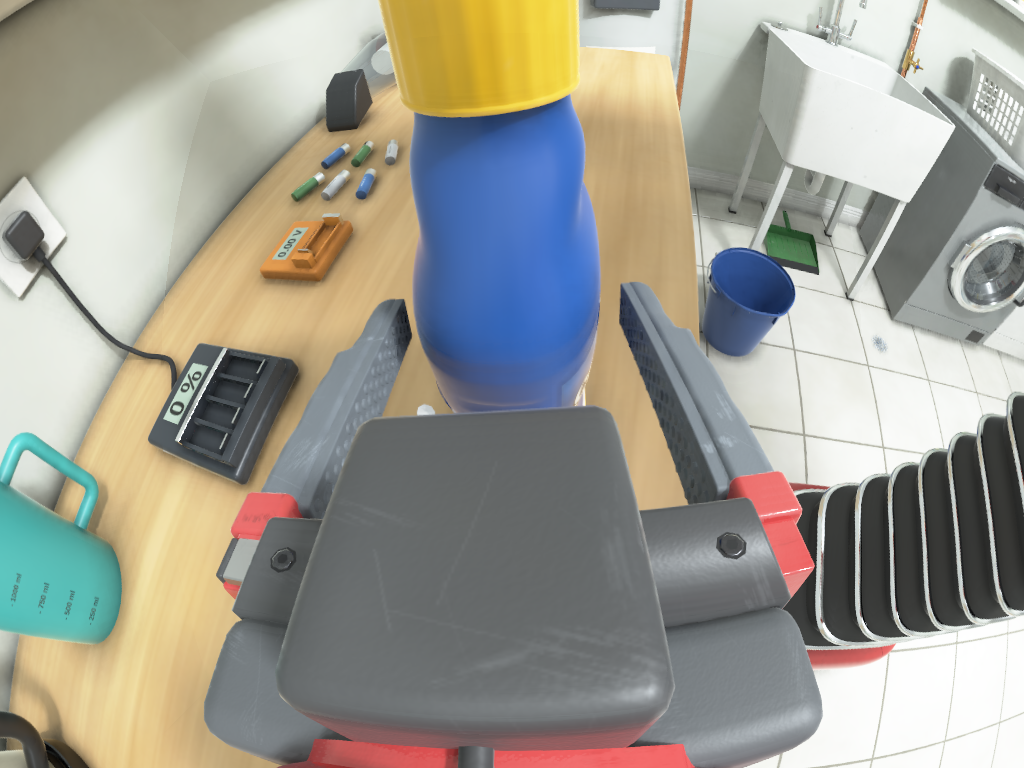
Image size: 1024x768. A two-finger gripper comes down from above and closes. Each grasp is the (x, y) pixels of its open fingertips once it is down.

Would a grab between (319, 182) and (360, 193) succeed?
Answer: No

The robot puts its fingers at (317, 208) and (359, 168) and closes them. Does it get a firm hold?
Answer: Yes

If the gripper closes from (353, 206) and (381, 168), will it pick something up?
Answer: Yes

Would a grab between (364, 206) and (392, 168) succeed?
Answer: No

